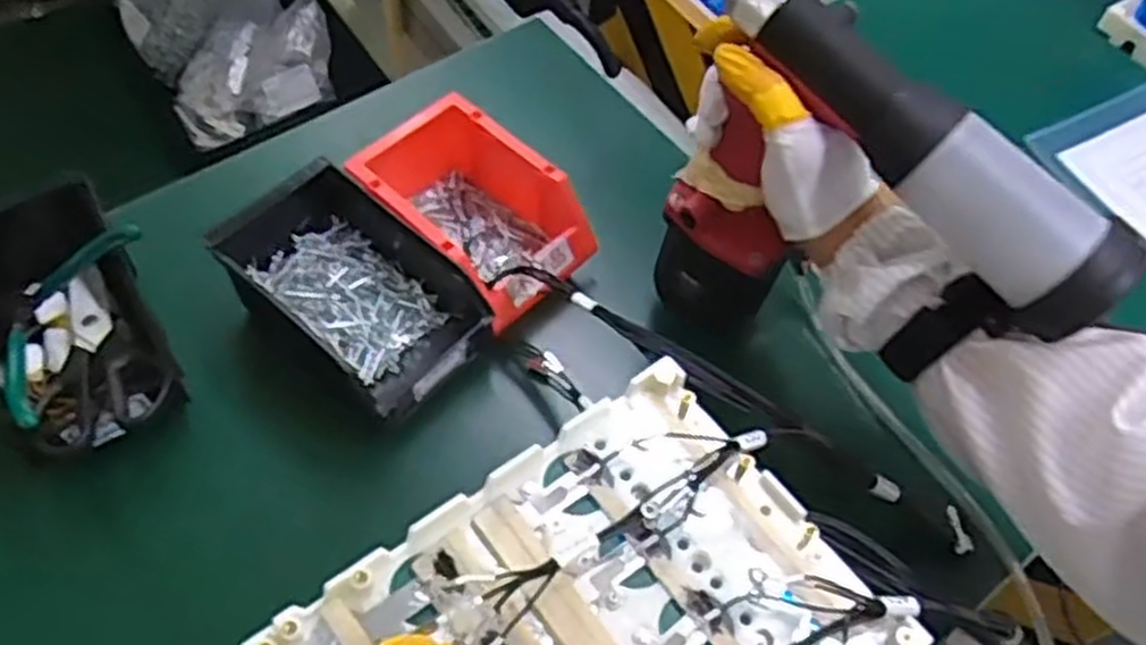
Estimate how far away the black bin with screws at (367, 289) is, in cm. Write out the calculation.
Edge pixels: (254, 202), (452, 375)
Real size ≈ 18.2 cm
Apparent size = √((452 − 254)² + (375 − 202)²) = 263 px
Focal length ≈ 900 px
Depth = focal length × real size ÷ apparent size = 900 × 18.2 ÷ 263 = 62.3 cm
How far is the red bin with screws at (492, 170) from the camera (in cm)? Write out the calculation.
Edge pixels: (414, 114), (564, 278)
Real size ≈ 16.2 cm
Apparent size = √((564 − 414)² + (278 − 114)²) = 222 px
Depth = focal length × real size ÷ apparent size = 900 × 16.2 ÷ 222 = 65.7 cm
